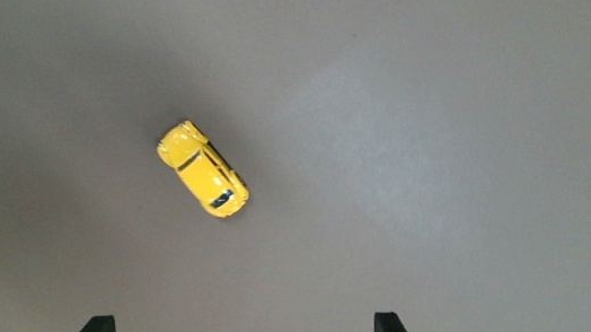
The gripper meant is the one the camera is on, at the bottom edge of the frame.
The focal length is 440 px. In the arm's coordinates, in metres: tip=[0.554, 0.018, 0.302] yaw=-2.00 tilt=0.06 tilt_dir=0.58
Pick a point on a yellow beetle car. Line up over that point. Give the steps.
Yellow beetle car: at (186, 149)
Where the gripper would land: (278, 192)
Gap right in the picture ≈ -0.086 m
Gap up in the picture ≈ 0.050 m
Picture right, in the arm's axes = (cos(yaw), sin(yaw)) = (cos(-2.00), sin(-2.00)) = (-0.416, -0.909)
Picture up, in the arm's axes = (-sin(yaw), cos(yaw)) = (0.909, -0.416)
Move = gap right * picture right + gap up * picture up = -0.086 * (-0.416, -0.909) + 0.050 * (0.909, -0.416) = (0.081, 0.057) m
New position = tip + move = (0.554, 0.018) + (0.081, 0.057) = (0.635, 0.075) m
Distance to move = sqrt(0.081^2 + 0.057^2) = 0.099 m
Already lined up (within 0.02 m)? 0.099 >= 0.02, so no
